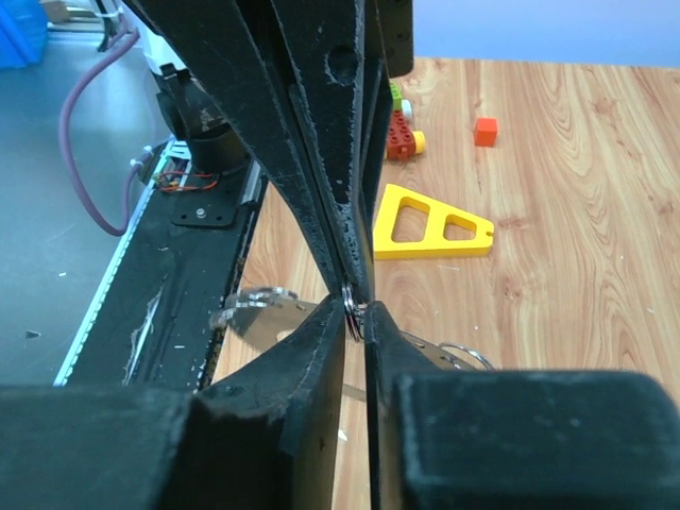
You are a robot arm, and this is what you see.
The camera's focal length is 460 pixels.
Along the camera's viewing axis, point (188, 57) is 0.105 metres out.
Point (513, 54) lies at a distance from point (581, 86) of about 0.134 metres.
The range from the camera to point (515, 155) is 0.557 metres.
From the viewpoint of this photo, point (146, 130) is 0.617 metres away.
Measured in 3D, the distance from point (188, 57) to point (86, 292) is 0.438 metres.
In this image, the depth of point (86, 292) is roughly 0.475 metres.
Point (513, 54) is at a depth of 0.713 metres.
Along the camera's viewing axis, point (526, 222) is 0.495 metres out.
